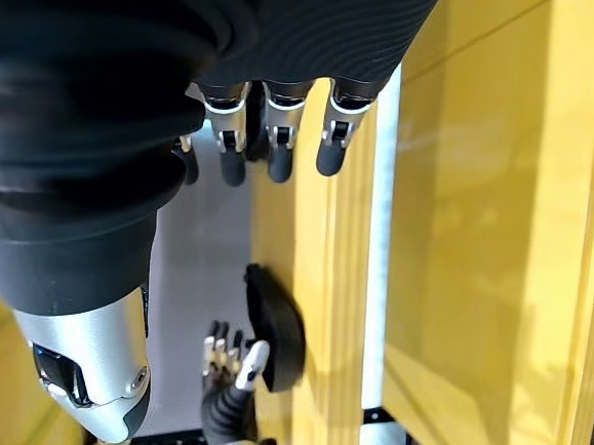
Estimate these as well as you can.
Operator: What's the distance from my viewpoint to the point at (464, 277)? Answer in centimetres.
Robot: ~51.8 centimetres.
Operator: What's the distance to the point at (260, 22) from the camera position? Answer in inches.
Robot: ~2.6 inches.
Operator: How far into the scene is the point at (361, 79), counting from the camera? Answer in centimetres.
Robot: ~9.9 centimetres.
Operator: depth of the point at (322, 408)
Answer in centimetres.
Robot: ~27.6 centimetres.
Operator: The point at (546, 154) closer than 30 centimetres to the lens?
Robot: No.
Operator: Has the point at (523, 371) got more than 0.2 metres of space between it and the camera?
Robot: Yes.
